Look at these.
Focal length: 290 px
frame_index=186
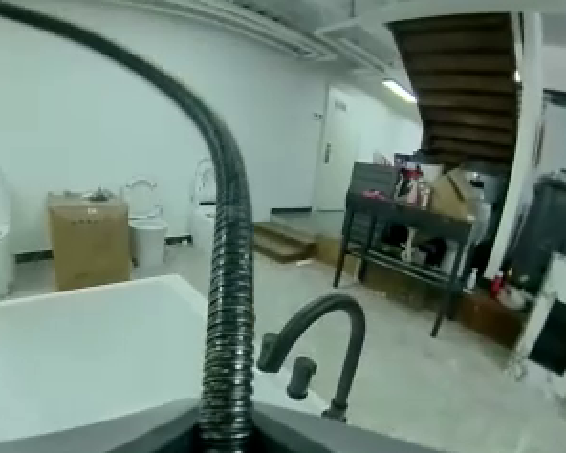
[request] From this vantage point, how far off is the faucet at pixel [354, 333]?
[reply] 0.45 metres
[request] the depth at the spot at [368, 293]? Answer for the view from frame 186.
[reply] 2.62 metres
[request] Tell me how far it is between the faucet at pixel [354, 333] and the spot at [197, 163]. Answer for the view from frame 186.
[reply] 3.02 metres
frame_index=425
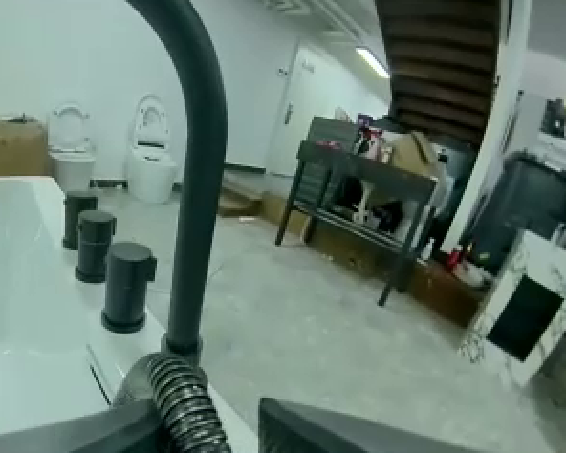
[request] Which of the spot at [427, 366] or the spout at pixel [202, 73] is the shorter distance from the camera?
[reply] The spout at pixel [202, 73]
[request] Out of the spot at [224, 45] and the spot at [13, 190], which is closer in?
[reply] The spot at [13, 190]
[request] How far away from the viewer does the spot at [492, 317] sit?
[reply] 1.47 metres
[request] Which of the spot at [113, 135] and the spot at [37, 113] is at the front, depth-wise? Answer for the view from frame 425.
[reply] The spot at [37, 113]
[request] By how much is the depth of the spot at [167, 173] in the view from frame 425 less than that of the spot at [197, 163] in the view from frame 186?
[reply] 0.61 metres
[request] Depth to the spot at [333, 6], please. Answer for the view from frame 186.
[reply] 2.69 metres
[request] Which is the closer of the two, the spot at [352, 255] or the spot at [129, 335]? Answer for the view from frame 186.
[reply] The spot at [129, 335]
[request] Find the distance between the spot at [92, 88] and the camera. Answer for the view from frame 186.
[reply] 2.18 metres
